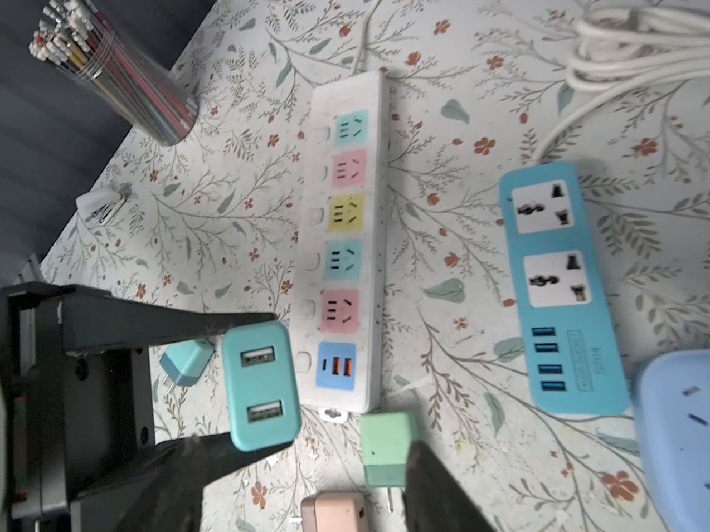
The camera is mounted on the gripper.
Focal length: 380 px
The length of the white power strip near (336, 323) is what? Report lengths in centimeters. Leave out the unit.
29.7
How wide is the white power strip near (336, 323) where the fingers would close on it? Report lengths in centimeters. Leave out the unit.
8.1
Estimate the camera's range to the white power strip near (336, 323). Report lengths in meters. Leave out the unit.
0.317
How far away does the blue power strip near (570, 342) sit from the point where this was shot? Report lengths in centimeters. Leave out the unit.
23.6
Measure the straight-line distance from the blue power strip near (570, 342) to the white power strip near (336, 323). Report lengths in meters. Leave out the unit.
0.162
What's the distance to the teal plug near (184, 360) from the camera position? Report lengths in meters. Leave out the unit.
0.388
